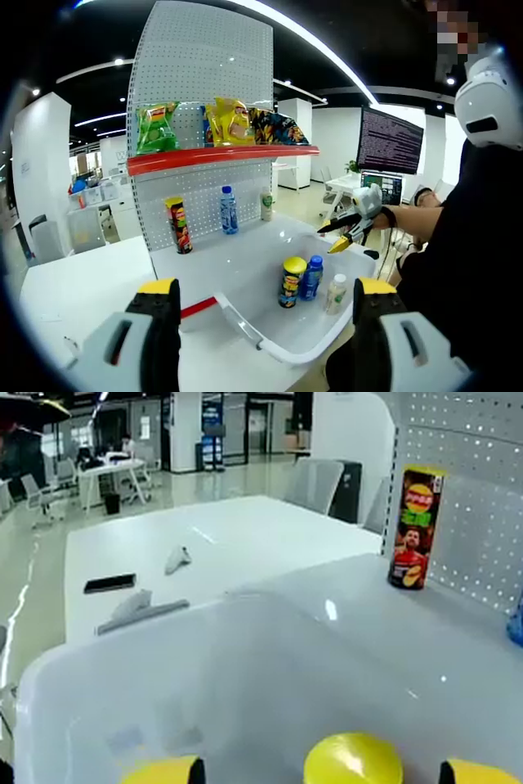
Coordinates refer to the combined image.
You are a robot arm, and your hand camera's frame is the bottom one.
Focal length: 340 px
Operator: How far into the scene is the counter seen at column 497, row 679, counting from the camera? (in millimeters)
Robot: Maybe 332 millimeters.
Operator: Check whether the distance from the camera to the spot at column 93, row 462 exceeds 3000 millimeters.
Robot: Yes.
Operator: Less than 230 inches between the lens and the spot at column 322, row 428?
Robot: Yes.
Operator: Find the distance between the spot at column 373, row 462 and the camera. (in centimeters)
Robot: I'd say 282.3 centimeters.
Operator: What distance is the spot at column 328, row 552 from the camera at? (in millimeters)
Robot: 1170 millimeters.
